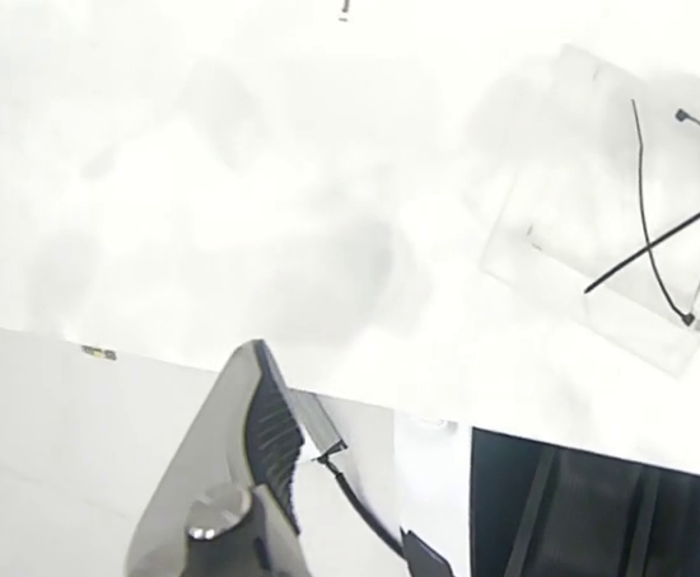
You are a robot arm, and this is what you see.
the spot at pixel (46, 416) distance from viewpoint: 210.3cm
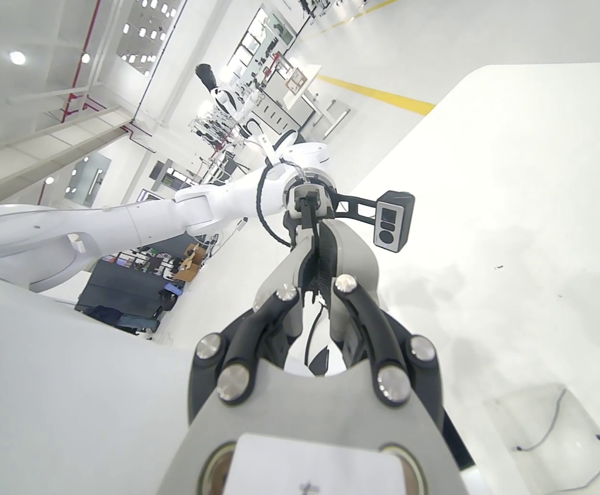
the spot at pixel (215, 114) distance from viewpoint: 546.3cm
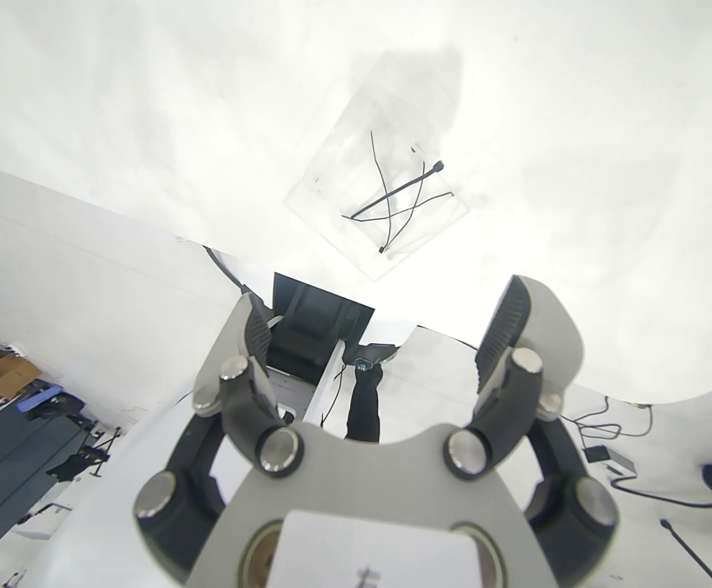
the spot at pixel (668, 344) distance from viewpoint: 23.1cm
